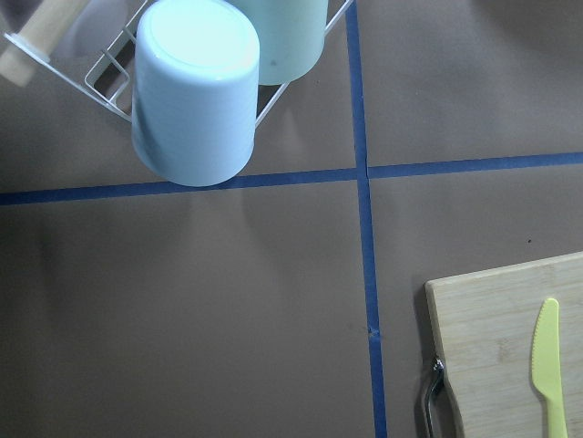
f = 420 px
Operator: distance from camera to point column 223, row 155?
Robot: 23.5 centimetres
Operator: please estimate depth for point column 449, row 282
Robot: 34.3 centimetres
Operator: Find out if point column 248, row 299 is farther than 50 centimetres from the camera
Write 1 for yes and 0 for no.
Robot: 0
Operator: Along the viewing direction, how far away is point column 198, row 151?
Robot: 22.7 centimetres
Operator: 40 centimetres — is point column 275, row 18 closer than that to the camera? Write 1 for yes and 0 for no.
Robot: 1
